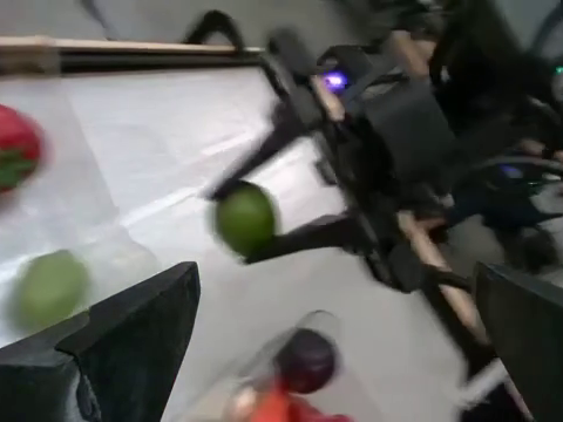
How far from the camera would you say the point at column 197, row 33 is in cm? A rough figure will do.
About 67 cm from the camera.

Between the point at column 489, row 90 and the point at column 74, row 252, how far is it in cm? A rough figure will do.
About 35 cm apart.

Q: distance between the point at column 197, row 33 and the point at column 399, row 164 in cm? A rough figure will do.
59 cm or so.

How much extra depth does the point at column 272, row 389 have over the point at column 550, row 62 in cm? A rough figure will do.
19 cm.

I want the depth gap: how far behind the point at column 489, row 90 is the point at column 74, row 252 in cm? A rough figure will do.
By about 16 cm.

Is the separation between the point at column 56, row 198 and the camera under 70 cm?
yes

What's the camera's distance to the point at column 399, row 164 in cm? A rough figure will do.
I'd estimate 20 cm.

